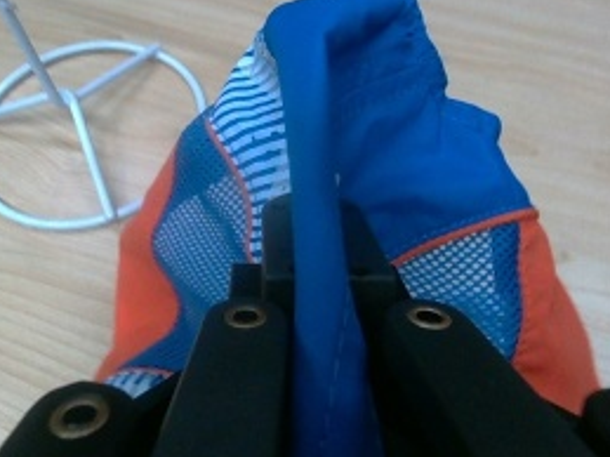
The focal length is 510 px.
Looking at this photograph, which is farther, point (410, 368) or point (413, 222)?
point (413, 222)

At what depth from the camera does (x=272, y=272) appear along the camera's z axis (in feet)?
0.277

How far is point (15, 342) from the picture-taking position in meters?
0.226

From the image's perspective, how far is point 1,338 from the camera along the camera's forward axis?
22.7cm

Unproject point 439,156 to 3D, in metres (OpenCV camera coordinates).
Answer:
(0.038, -0.021, 0.152)

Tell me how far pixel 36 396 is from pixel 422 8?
322 millimetres

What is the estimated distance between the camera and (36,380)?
0.716 ft

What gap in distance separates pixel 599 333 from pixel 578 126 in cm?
12.2

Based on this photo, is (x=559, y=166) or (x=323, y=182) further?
(x=559, y=166)

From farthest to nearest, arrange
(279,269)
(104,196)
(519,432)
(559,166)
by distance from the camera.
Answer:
(559,166) > (104,196) > (279,269) > (519,432)

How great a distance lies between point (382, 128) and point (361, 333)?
0.263ft

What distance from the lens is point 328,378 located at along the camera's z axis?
7.7 cm

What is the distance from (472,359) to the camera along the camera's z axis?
6.6 centimetres

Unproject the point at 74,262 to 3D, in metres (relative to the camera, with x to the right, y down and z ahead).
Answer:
(-0.115, 0.017, 0.246)

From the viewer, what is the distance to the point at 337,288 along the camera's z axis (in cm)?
8.2

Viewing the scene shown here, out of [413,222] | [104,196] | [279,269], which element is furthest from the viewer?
[104,196]

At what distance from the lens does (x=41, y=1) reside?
0.340 meters

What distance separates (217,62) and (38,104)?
0.112 meters

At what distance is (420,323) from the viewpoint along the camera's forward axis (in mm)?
74

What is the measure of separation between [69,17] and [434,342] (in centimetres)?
35.5

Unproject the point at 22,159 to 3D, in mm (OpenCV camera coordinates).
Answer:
(-160, -39, 274)

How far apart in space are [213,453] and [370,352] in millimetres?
36
